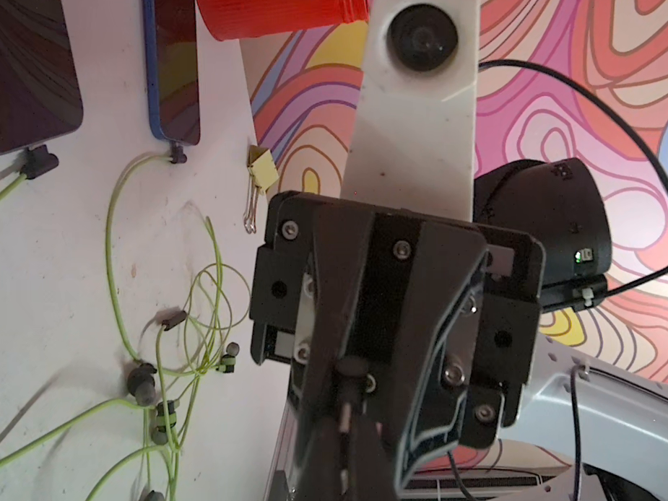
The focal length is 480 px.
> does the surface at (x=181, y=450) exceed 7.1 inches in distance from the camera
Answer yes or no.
Yes.
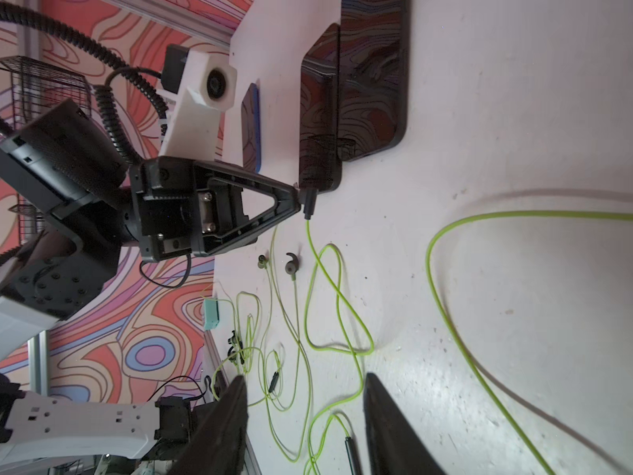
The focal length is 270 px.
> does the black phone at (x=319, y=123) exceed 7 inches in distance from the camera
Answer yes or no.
Yes.
